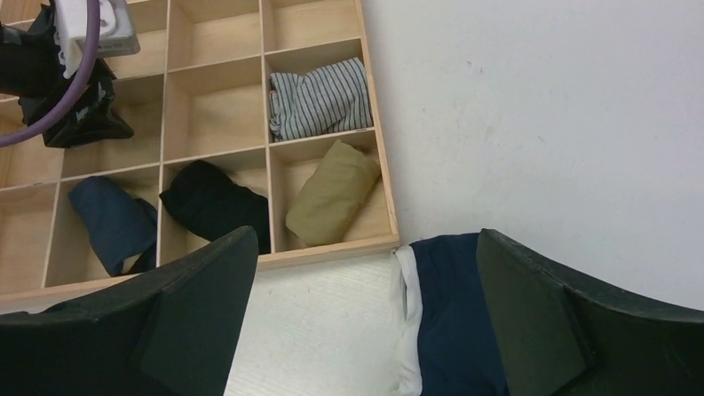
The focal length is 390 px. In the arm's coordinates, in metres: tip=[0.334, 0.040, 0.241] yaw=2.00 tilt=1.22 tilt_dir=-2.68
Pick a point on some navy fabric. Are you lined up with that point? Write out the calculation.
Navy fabric: at (458, 352)
Where the gripper would land if lowered vertically: (391, 294)
Error right in the image ≈ 0.059 m
Error up in the image ≈ -0.051 m
Image right, in the arm's axes = (cos(yaw), sin(yaw)) = (cos(2.00), sin(2.00)) = (-0.416, 0.909)
Image up, in the arm's axes = (-sin(yaw), cos(yaw)) = (-0.909, -0.416)
Move = error right * image right + error up * image up = 0.059 * (-0.416, 0.909) + (-0.051) * (-0.909, -0.416) = (0.022, 0.075) m
Goal = tip + move = (0.334, 0.040) + (0.022, 0.075) = (0.356, 0.115) m
Distance to move = sqrt(0.022^2 + 0.075^2) = 0.078 m
Lined up (within 0.02 m)? 0.078 >= 0.02, so no
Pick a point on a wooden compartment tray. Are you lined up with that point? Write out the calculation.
Wooden compartment tray: at (228, 31)
Where the gripper would land if lowered vertically: (391, 294)
Error right in the image ≈ -0.202 m
Error up in the image ≈ 0.328 m
Image right, in the arm's axes = (cos(yaw), sin(yaw)) = (cos(2.00), sin(2.00)) = (-0.416, 0.909)
Image up, in the arm's axes = (-sin(yaw), cos(yaw)) = (-0.909, -0.416)
Move = error right * image right + error up * image up = -0.202 * (-0.416, 0.909) + 0.328 * (-0.909, -0.416) = (-0.214, -0.320) m
Goal = tip + move = (0.334, 0.040) + (-0.214, -0.320) = (0.120, -0.280) m
Distance to move = sqrt((-0.214)^2 + (-0.320)^2) = 0.385 m
Lined up (within 0.02 m)? 0.385 >= 0.02, so no
